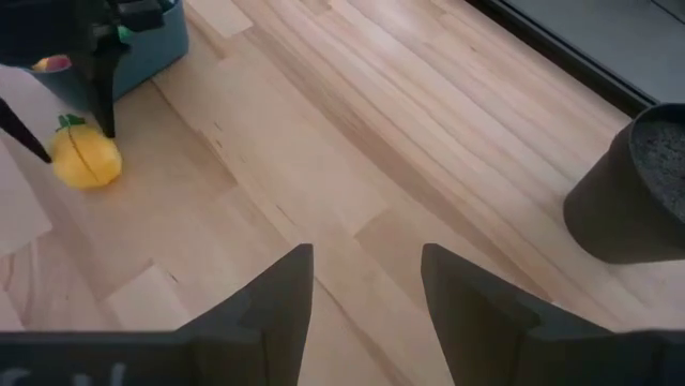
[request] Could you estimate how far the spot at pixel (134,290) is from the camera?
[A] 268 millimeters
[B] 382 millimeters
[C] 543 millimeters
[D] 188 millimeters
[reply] A
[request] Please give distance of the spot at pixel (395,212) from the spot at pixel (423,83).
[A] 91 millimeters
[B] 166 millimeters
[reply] B
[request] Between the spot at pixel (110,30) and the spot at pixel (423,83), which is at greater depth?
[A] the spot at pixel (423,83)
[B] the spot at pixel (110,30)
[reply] A
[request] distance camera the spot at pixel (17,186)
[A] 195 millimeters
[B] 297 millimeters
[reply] B
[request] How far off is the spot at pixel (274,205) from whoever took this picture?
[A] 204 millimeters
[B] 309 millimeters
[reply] B
